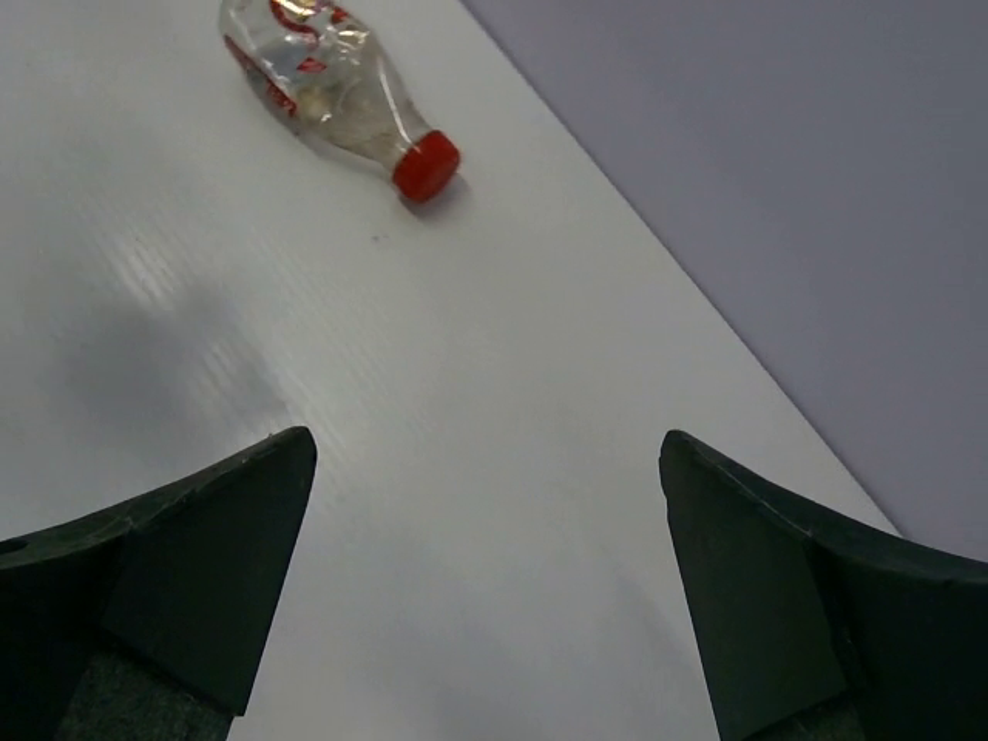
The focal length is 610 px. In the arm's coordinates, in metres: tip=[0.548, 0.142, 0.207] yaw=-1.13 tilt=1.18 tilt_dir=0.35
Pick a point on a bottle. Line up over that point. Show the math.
Bottle: at (314, 62)
Spot straight below the gripper: (428, 501)
Offset right in the picture ~ -0.075 m
Offset up in the picture ~ 0.228 m
Picture right, in the arm's axes = (cos(yaw), sin(yaw)) = (cos(-1.13), sin(-1.13)) = (0.427, -0.904)
Picture up, in the arm's axes = (-sin(yaw), cos(yaw)) = (0.904, 0.427)
Move = offset right * picture right + offset up * picture up = -0.075 * (0.427, -0.904) + 0.228 * (0.904, 0.427) = (0.174, 0.165) m
Target = tip + move = (0.548, 0.142) + (0.174, 0.165) = (0.722, 0.307) m
Distance to move = sqrt(0.174**2 + 0.165**2) = 0.240 m
Lined up to begin with (within 0.02 m)? 0.240 >= 0.02, so no
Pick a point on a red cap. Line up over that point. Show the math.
Red cap: at (429, 162)
Spot straight below the gripper: (428, 501)
Offset right in the picture ~ -0.009 m
Offset up in the picture ~ 0.177 m
Picture right, in the arm's axes = (cos(yaw), sin(yaw)) = (cos(-1.13), sin(-1.13)) = (0.427, -0.904)
Picture up, in the arm's axes = (-sin(yaw), cos(yaw)) = (0.904, 0.427)
Move = offset right * picture right + offset up * picture up = -0.009 * (0.427, -0.904) + 0.177 * (0.904, 0.427) = (0.156, 0.084) m
Target = tip + move = (0.548, 0.142) + (0.156, 0.084) = (0.704, 0.226) m
Distance to move = sqrt(0.156**2 + 0.084**2) = 0.177 m
Lined up to begin with (within 0.02 m)? 0.177 >= 0.02, so no
